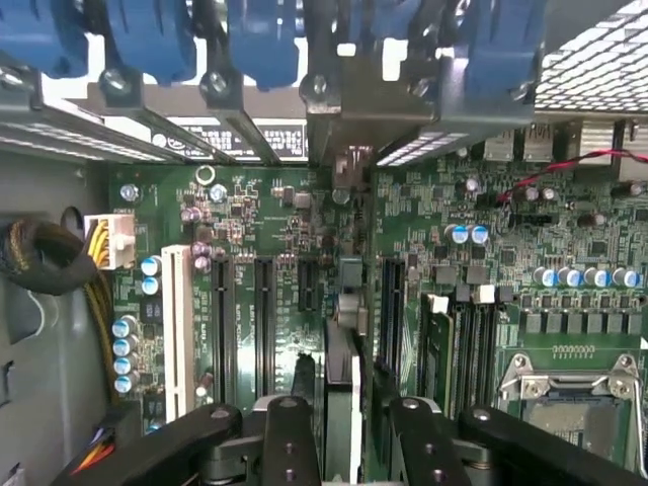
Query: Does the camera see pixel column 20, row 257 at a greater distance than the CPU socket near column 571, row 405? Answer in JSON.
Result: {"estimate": false}
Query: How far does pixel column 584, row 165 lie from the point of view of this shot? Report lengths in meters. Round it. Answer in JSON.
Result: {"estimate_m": 0.17}
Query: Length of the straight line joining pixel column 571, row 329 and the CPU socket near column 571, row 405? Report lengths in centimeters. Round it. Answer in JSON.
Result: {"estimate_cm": 4}
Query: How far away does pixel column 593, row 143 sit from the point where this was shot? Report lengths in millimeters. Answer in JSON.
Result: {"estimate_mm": 164}
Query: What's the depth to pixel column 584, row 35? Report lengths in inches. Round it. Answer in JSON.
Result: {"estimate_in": 3}
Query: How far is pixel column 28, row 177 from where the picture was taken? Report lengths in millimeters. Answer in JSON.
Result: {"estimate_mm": 145}
